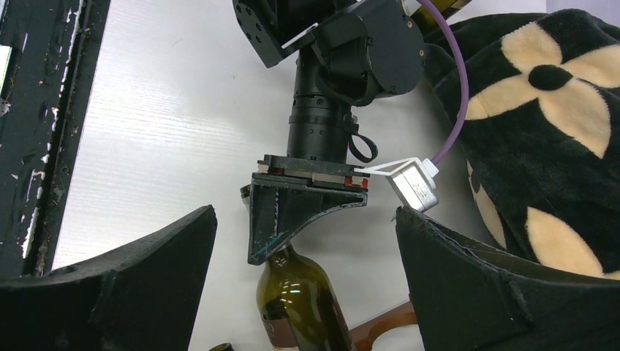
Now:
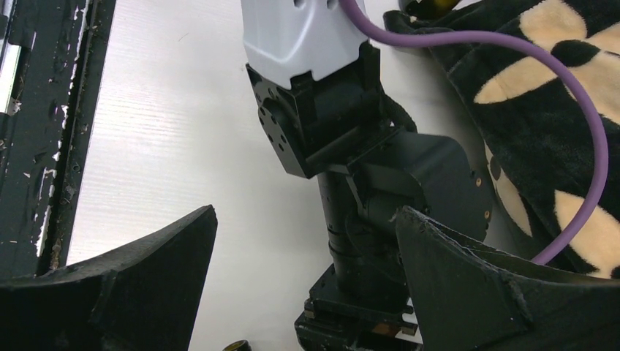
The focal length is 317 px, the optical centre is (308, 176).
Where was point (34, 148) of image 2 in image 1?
[23, 149]
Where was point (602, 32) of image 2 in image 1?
[575, 59]
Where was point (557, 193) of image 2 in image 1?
[529, 209]
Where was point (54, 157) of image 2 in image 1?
[43, 159]
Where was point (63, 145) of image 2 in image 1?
[52, 147]
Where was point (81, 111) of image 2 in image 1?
[71, 113]
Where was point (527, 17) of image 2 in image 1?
[508, 40]
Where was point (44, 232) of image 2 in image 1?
[30, 234]
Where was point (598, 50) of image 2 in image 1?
[571, 76]
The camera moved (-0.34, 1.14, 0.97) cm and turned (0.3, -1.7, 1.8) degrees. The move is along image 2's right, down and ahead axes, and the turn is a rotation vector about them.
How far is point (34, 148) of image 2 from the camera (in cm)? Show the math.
In image 1: (23, 149)
Lens distortion: small
With the camera's turn undone = (23, 149) rotated by (-0.3, 1.7, -1.8) degrees = (39, 160)
Parallax in y = 160 - 148 = 12 px
Pixels from centre = 160 - 176 = -16 px
Depth = (focal length * move down - pixels from centre * move ahead) / parallax = (317 * 1.14 - (-16) * 0.97) / 12 = (361.38 - (-15.52)) / 12 = 376.9 / 12 = 31.4 cm
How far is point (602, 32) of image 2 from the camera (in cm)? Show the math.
In image 1: (575, 59)
Lens distortion: small
With the camera's turn undone = (575, 59) rotated by (-0.3, 1.7, -1.8) degrees = (587, 49)
Parallax in y = 49 - 32 = 17 px
Pixels from centre = 49 - 176 = -127 px
Depth = (focal length * move down - pixels from centre * move ahead) / parallax = (317 * 1.14 - (-127) * 0.97) / 17 = (361.38 - (-123.19)) / 17 = 484.57 / 17 = 28.5 cm
